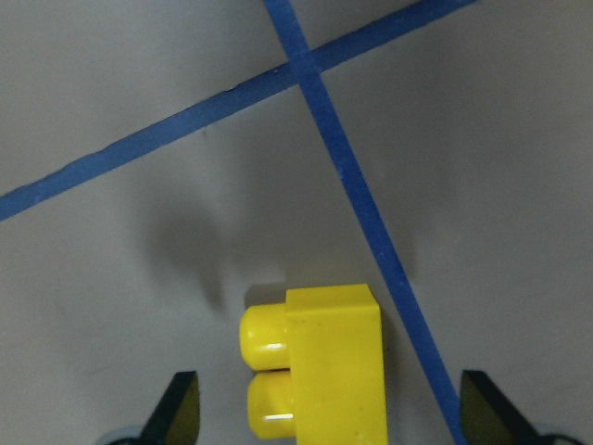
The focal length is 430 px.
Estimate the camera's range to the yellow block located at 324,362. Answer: 0.169 m
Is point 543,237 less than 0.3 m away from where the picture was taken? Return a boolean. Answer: true
